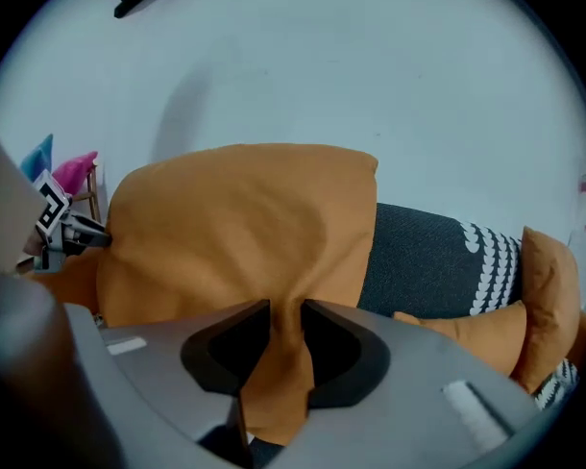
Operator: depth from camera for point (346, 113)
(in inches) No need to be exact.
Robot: 8
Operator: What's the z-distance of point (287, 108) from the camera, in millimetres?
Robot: 228
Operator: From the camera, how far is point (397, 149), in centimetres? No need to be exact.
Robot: 21
